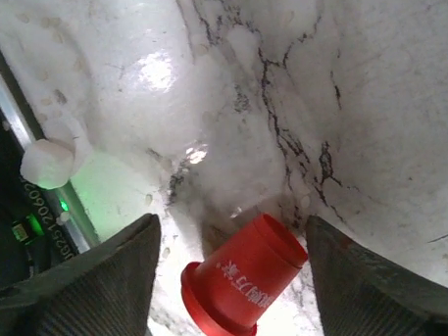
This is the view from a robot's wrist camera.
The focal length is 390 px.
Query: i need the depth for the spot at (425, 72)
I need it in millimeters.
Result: About 125 millimeters.
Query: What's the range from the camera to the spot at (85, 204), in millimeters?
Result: About 170 millimeters.
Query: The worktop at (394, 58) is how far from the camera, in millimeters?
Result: About 126 millimeters.
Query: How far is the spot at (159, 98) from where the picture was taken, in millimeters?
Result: About 149 millimeters.
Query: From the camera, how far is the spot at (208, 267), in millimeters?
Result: About 134 millimeters.
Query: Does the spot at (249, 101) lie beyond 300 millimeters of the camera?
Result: No.
